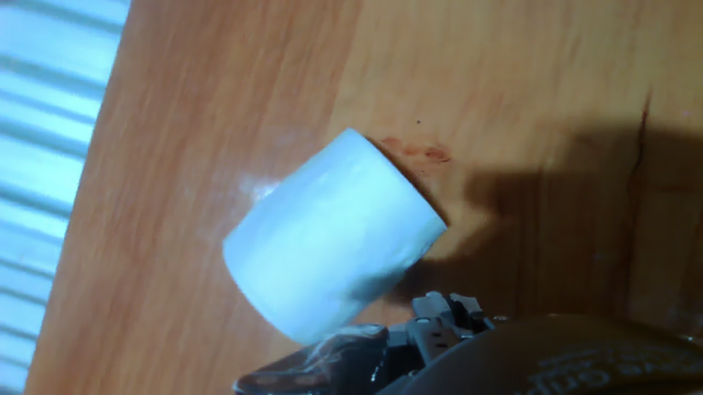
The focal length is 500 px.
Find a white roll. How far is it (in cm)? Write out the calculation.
Location: (331, 237)
Opposite edges: (254, 307), (404, 176)
Apparent size = sqrt((404 - 254)^2 + (307 - 176)^2) = 199 px
Real size: about 10.9 cm
Distance = focal length * real size / apparent size = 500 * 10.9 / 199 = 27.4 cm
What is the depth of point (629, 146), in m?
0.358
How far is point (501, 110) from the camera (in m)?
0.359
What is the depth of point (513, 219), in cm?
35.9
